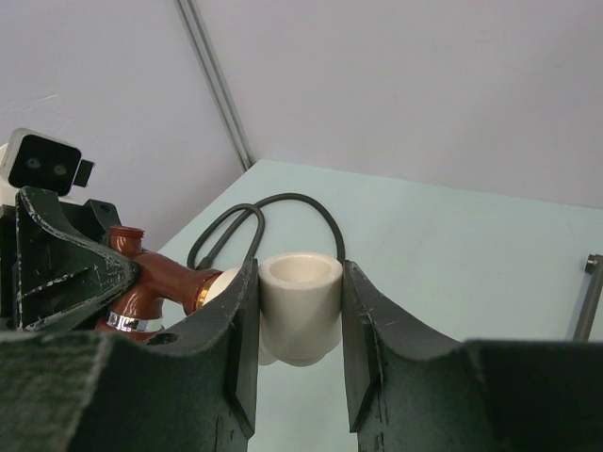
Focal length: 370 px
### Estimate how far from the lens the spot at column 161, row 287 is. Round it. Reply in plain English.
I'd say 0.19 m.

### Distance of the spot at column 232, row 186 from the lens? Round it. Reply in plain English.
Roughly 0.88 m from the viewpoint.

### Which is closer to the camera if you compare the spot at column 142, row 125 and the spot at column 266, row 408? Reply in plain English.
It's the spot at column 266, row 408.

